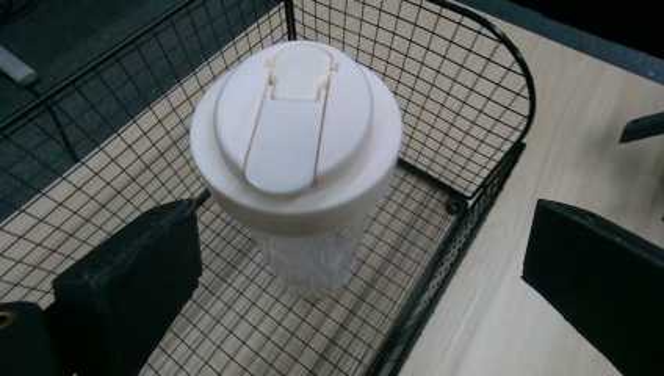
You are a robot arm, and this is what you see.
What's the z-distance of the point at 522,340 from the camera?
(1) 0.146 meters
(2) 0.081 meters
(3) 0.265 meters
3
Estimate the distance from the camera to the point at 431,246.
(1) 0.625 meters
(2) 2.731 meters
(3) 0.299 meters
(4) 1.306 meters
3
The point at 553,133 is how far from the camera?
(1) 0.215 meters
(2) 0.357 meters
2
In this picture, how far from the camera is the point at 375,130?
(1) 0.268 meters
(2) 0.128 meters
2
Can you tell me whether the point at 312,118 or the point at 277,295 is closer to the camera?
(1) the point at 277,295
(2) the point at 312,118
2
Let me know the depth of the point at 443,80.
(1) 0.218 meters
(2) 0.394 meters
2
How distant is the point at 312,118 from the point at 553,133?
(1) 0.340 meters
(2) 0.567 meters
1
